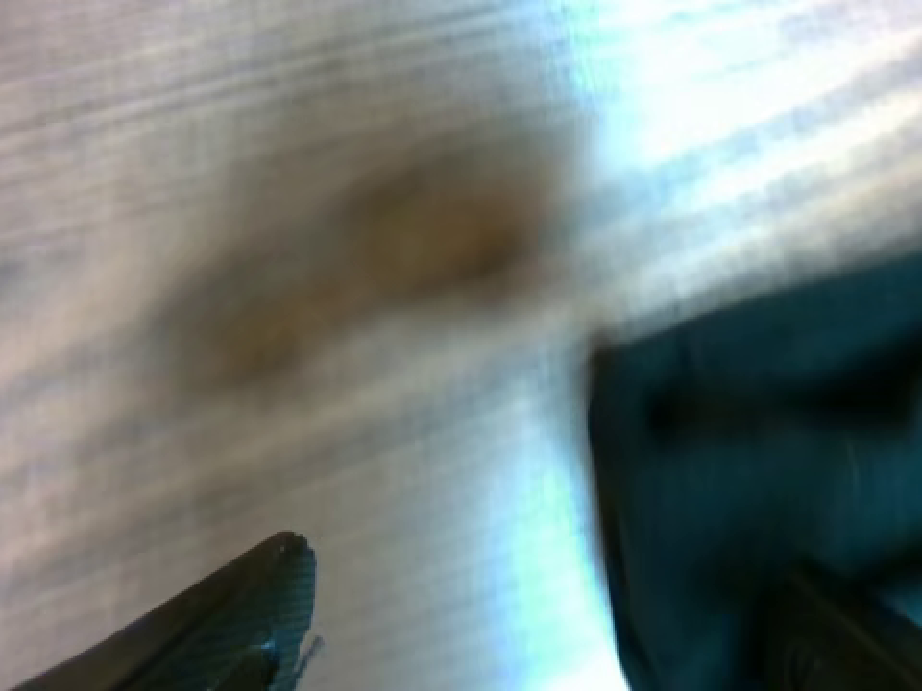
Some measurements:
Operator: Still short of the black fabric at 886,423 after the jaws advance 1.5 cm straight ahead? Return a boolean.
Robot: true
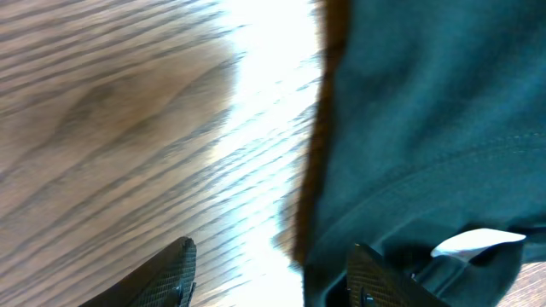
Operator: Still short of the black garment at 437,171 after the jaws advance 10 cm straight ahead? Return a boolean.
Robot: false
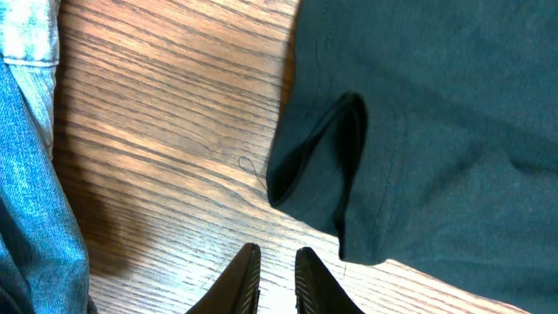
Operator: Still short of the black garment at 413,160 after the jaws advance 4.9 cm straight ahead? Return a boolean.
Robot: true
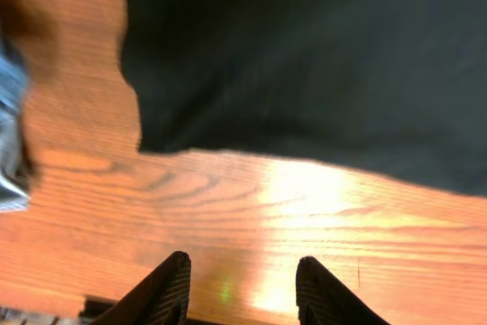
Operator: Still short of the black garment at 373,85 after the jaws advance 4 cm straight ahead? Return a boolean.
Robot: true
